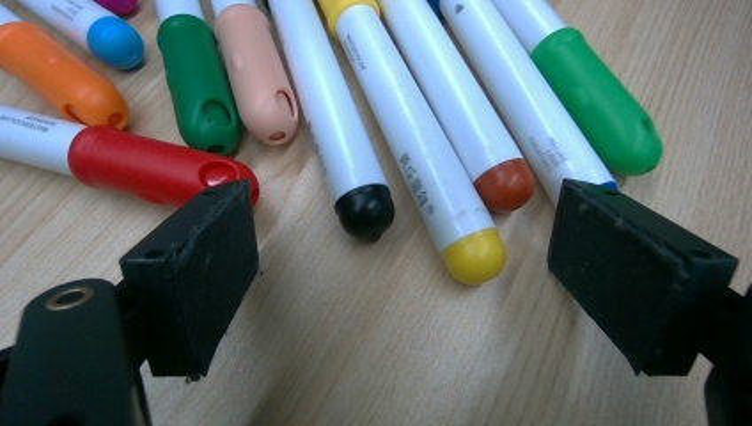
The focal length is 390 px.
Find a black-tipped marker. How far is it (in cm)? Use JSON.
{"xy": [364, 212], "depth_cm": 9.3}
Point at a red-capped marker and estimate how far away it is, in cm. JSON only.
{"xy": [160, 165], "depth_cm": 9.6}
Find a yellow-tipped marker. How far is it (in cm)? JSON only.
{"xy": [474, 256], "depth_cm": 9.0}
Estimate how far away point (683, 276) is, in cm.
5.6
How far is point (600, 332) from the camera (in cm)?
9.3
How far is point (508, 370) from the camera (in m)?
0.090
